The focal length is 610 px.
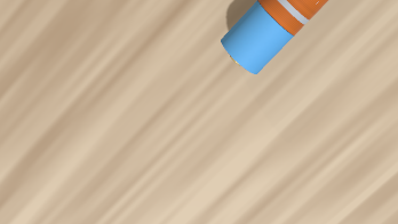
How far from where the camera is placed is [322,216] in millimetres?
195

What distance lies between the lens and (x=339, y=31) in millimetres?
176

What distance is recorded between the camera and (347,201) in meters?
0.192

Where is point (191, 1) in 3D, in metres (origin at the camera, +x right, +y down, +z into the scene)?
(-0.002, -0.032, 0.178)

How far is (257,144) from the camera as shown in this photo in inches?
7.46

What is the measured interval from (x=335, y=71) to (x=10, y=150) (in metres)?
0.105

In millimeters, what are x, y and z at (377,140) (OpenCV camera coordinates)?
(55, 9, 185)

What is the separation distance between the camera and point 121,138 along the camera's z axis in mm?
194

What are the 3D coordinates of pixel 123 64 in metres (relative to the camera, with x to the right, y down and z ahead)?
(-0.023, -0.014, 0.186)

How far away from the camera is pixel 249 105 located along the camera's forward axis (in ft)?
0.610

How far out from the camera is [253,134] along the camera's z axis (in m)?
0.189

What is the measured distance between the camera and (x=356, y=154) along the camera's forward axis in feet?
0.614

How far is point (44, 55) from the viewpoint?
18.8 cm
